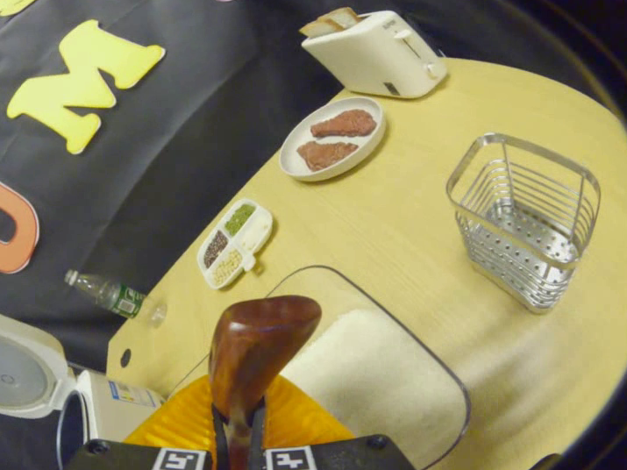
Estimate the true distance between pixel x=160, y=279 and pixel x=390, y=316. The distance from pixel x=160, y=279 to pixel x=390, y=316 is 660 mm.
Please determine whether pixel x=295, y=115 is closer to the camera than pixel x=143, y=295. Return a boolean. false
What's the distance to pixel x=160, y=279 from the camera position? From where the picture was taken, pixel x=160, y=279 is about 686 mm away.
